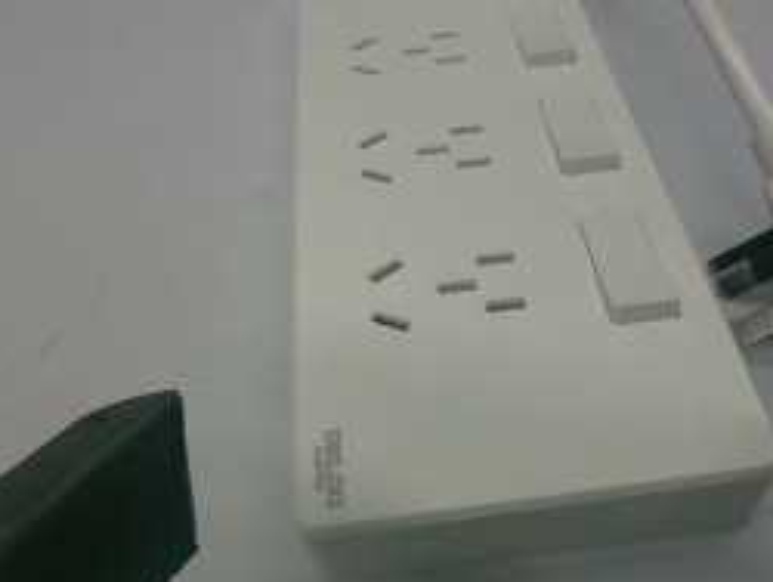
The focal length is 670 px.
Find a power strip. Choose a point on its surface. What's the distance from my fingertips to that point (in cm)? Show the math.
Where the fingertips would meet: at (500, 410), depth ~ 11.2 cm
Power strip: at (533, 416), depth ~ 12.3 cm
Forward = object depth - fingertip depth = 12.3 - 11.2 = 1.1 cm
Right of the fingertips ~ 0.7 cm
Down from the fingertips ~ 0.2 cm
Distance = sqrt(forward**2 + right**2 + down**2) = sqrt(1.1**2 + 0.7**2 + 0.2**2) = 1.3 cm
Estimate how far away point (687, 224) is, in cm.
18.1
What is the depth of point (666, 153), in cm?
19.7
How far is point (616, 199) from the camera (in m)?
0.152
